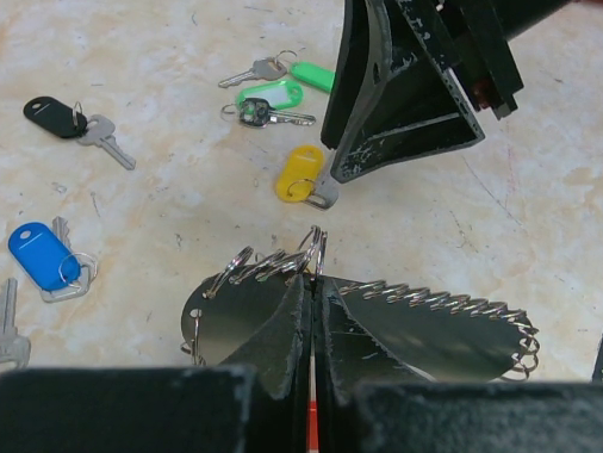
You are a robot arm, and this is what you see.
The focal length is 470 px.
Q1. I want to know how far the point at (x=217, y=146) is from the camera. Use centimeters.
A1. 30.8 cm

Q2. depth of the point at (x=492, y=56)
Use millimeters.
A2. 179 mm

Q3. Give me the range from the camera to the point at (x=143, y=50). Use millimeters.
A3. 354 mm

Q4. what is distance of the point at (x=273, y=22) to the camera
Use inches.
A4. 15.3 in

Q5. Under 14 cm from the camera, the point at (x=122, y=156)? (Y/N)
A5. N

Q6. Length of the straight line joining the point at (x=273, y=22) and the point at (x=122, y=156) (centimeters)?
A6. 18.2 cm

